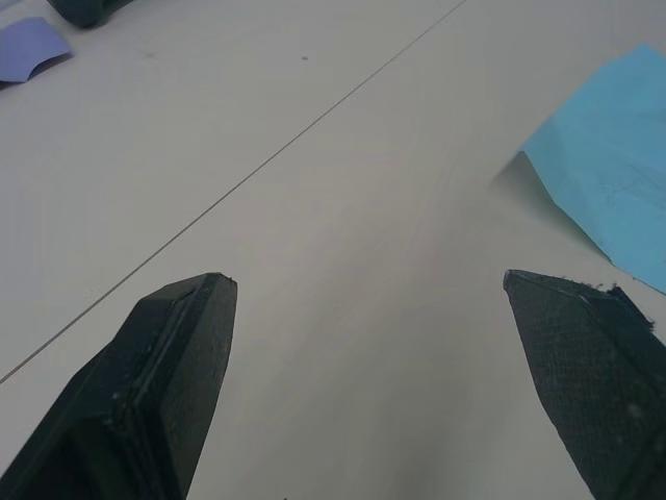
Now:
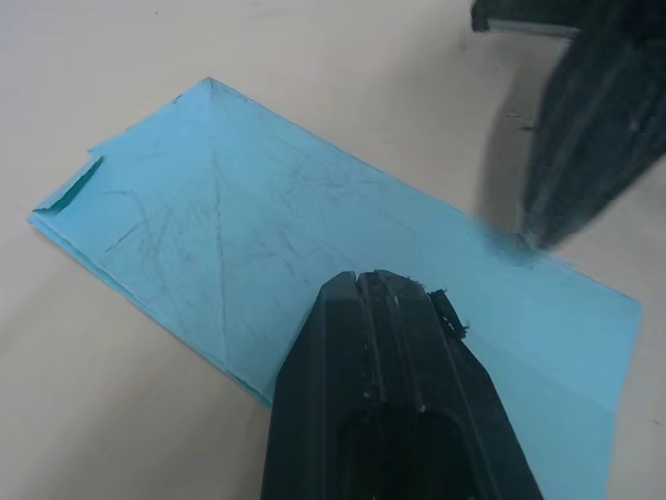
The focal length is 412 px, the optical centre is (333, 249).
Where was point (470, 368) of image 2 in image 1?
on the gripper
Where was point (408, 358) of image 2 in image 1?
on the gripper
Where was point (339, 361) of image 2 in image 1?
on the gripper
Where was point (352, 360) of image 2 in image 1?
on the gripper
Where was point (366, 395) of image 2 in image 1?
on the gripper
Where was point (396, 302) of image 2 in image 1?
on the gripper
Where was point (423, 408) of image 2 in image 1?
on the gripper
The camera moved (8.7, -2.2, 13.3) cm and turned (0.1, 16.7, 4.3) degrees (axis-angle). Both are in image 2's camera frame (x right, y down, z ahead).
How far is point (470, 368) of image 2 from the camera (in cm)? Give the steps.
In image 1: it moves with the camera, so can't triangulate
Depth by eye ≈ 6.6 cm
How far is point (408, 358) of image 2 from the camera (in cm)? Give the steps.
In image 1: it moves with the camera, so can't triangulate
Depth by eye ≈ 6.2 cm
